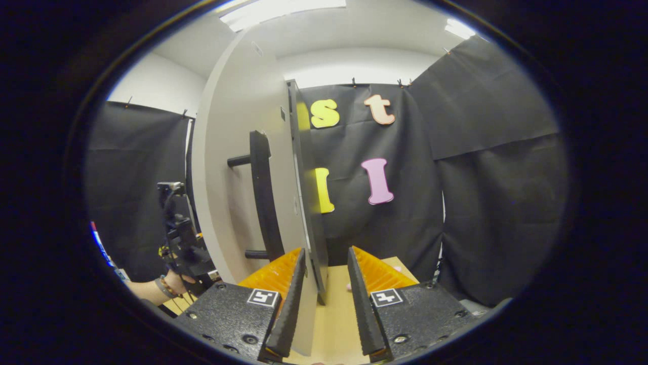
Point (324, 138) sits 45 cm from the camera.
